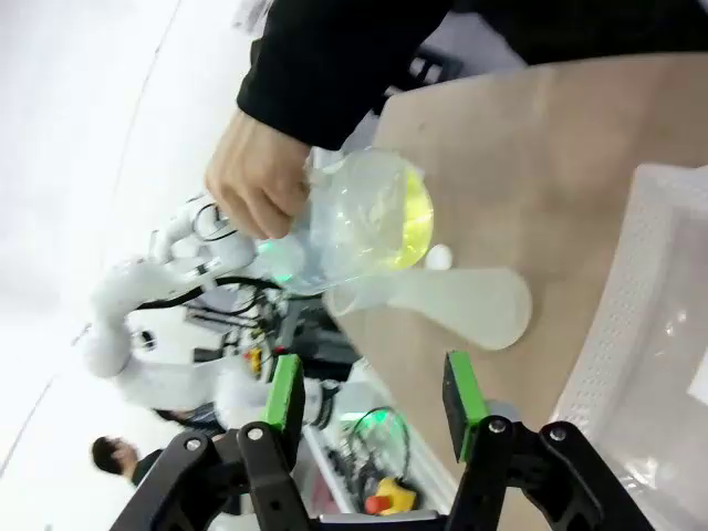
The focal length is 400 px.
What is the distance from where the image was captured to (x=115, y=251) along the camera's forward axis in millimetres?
3872

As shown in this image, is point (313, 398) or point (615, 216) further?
point (313, 398)

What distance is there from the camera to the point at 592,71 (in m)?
0.41

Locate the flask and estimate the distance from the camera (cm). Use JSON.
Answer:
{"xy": [465, 304], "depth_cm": 42.5}

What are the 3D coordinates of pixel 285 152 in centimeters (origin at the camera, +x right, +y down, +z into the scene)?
(-5.3, -8.8, 28.7)

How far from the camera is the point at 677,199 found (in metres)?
0.27

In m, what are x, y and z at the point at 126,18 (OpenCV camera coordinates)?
(-2.498, -2.736, 3.209)

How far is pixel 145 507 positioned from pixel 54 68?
16.182 ft

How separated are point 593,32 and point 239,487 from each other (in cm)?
58.8

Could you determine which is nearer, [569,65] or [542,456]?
[542,456]

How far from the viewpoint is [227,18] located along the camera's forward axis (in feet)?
11.95

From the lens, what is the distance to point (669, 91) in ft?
0.99

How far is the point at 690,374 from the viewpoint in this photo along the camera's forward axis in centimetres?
24.8

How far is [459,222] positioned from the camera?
61.5 centimetres

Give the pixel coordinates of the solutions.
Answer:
(412, 216)

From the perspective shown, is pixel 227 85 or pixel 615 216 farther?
pixel 227 85

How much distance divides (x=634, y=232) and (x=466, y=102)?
19.07 inches

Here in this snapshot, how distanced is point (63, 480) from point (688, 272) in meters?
3.34

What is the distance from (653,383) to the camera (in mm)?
281
